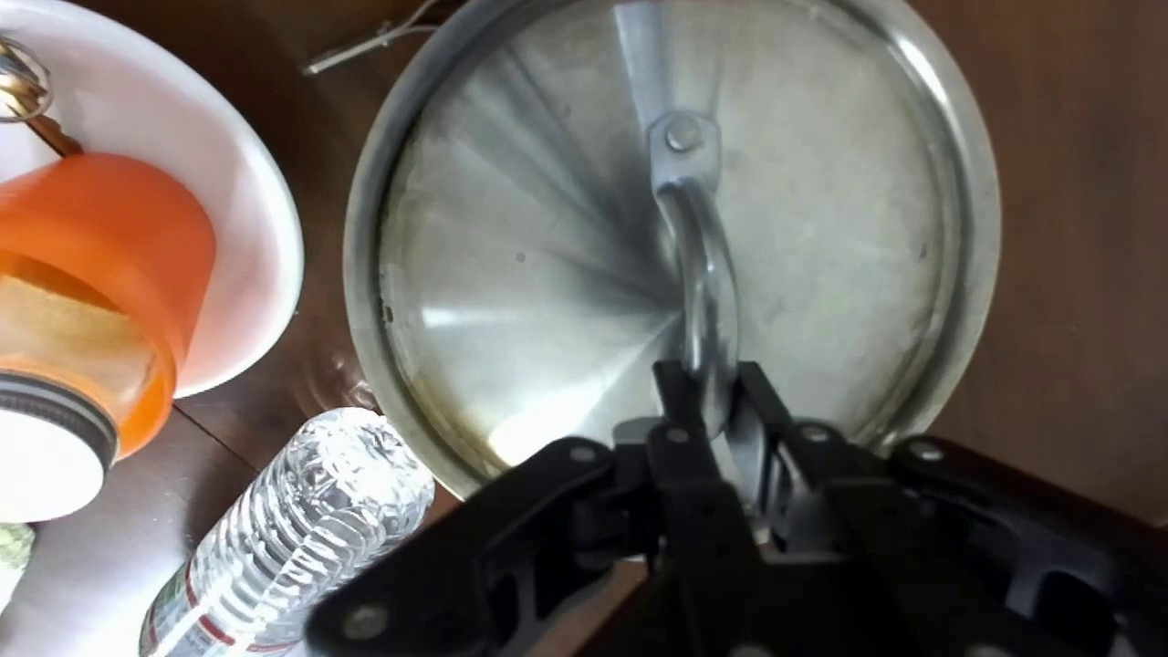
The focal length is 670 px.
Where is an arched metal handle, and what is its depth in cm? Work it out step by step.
Location: (683, 135)
Endpoints: (679, 112), (718, 434)
Span in the image = sqrt((718 - 679)**2 + (434 - 112)**2) = 324 px
Real span ~ 8.2 cm
Distance from the camera = focal length * real span / span in the image = 670 * 8.2 / 324 = 17.0 cm
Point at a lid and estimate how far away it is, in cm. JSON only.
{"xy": [58, 436], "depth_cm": 15.9}
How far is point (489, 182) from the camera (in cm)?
17.9
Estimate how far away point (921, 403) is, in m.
0.197
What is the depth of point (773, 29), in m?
0.167
